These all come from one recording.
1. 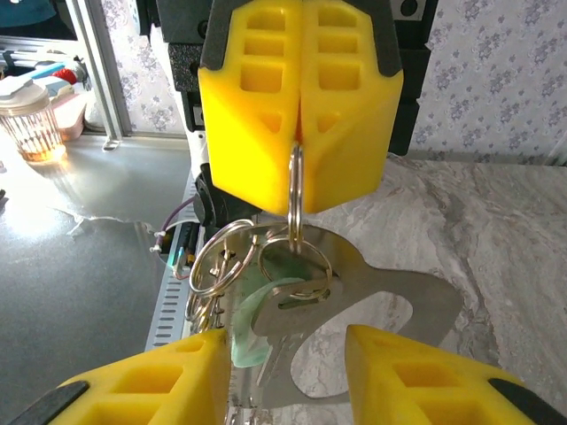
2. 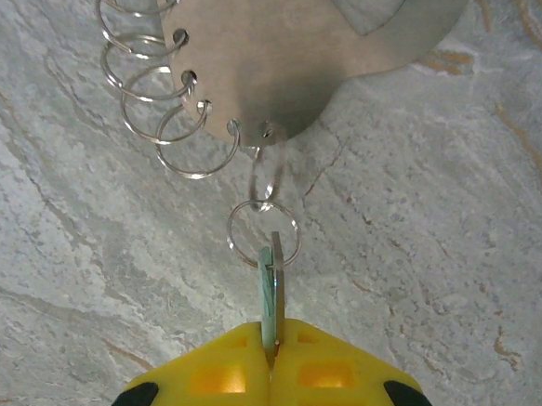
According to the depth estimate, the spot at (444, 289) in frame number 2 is 10.7cm from the camera.
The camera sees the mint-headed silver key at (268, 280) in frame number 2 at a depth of 7.3cm.
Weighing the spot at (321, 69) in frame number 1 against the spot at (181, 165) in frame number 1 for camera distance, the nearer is the spot at (321, 69) in frame number 1.
